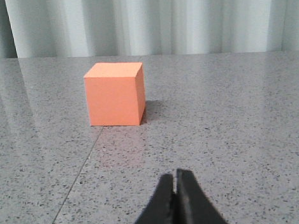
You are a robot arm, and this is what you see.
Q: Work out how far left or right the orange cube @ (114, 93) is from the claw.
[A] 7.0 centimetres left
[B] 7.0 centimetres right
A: A
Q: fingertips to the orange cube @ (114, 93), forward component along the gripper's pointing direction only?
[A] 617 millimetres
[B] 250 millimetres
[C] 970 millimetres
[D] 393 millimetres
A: B
